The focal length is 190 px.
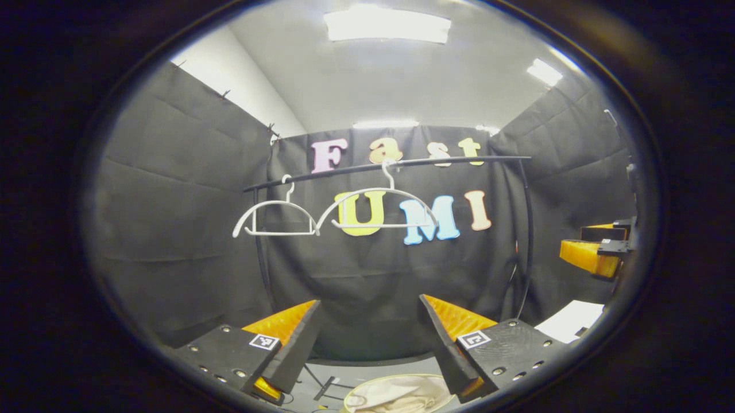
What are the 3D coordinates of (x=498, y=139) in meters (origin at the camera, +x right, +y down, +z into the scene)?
(1.097, -0.670, 1.165)

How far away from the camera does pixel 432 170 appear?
112.7 centimetres

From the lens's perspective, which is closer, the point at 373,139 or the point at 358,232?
the point at 358,232

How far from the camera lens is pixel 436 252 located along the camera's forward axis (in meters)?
0.928

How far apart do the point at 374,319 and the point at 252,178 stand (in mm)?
1241

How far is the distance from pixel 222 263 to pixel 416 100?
9.648ft

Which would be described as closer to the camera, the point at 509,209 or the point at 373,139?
the point at 509,209

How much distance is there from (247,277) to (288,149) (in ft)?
3.612

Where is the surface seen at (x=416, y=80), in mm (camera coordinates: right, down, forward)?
(629, -1924, 1806)

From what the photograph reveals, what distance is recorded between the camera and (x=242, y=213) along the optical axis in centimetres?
90.8

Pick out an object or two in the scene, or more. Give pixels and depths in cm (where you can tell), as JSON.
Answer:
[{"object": "round yellow-rimmed hamper", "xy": [403, 380]}, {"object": "black rail", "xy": [402, 164], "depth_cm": 47.3}, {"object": "white sheet", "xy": [571, 320]}]

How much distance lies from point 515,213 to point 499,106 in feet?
7.291

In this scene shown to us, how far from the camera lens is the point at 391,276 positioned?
92.3 centimetres

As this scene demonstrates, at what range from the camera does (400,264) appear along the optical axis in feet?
3.081

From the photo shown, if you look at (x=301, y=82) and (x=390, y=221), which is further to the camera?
(x=301, y=82)

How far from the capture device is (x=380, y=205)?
107.9 cm

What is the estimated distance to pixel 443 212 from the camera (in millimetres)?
1016

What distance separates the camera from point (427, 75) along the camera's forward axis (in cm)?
167.4
